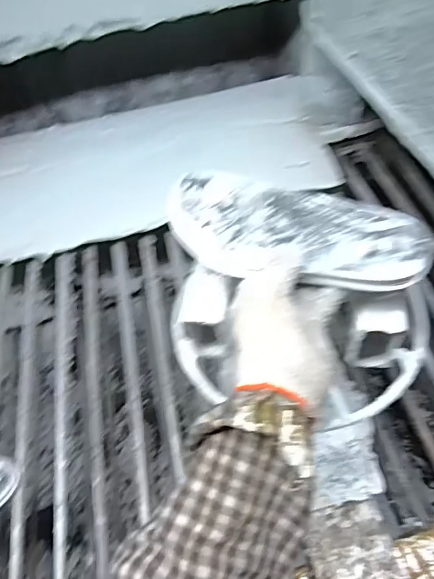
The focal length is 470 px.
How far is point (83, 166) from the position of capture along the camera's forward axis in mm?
1301

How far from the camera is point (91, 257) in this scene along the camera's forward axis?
3.558 ft

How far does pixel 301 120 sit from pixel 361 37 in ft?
0.879

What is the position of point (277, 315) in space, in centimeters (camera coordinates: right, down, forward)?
(4.6, 2.0, 36.1)

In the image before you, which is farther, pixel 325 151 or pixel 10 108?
pixel 10 108

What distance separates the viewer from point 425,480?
1095 millimetres

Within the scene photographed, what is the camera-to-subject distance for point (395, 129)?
96.1cm

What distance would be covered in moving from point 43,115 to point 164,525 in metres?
1.709

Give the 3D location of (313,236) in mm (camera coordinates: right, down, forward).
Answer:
(86, -46, 416)

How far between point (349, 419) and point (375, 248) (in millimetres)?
174

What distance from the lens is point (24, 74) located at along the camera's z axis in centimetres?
160.4

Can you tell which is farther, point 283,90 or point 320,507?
point 283,90

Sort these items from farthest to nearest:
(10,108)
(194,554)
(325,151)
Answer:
(10,108) > (325,151) > (194,554)

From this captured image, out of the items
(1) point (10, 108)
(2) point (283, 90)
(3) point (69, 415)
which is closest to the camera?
(3) point (69, 415)

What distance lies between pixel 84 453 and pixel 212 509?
525mm

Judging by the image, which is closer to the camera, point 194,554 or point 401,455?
point 194,554

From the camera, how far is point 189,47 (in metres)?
1.745

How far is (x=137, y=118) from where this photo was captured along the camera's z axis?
1485 millimetres

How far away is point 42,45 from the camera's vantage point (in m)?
1.152

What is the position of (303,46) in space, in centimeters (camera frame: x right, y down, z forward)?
(24.7, -69.3, 134.6)

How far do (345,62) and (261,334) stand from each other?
976mm

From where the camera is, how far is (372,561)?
0.581 meters

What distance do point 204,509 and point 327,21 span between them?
1.166 m
